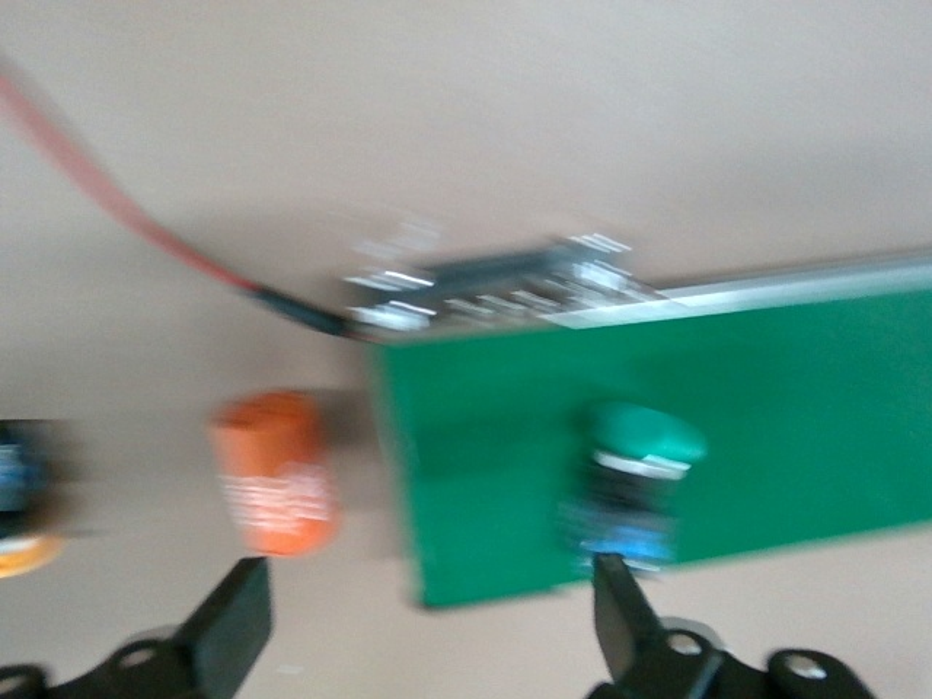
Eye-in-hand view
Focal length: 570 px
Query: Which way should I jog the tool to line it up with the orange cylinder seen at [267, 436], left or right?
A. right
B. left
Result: B.
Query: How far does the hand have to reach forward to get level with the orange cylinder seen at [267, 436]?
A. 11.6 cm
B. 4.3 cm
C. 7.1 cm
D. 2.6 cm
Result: A.
